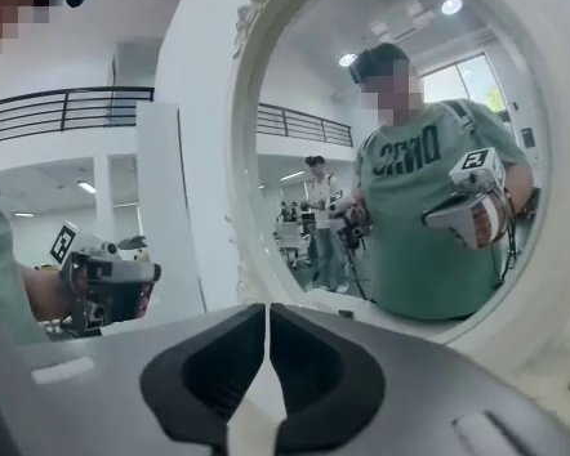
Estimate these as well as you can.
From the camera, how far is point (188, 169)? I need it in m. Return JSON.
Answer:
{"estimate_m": 0.89}
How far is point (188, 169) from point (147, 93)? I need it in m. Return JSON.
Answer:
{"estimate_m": 3.15}
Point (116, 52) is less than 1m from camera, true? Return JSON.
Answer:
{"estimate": false}
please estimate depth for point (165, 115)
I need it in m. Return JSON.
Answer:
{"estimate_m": 0.89}
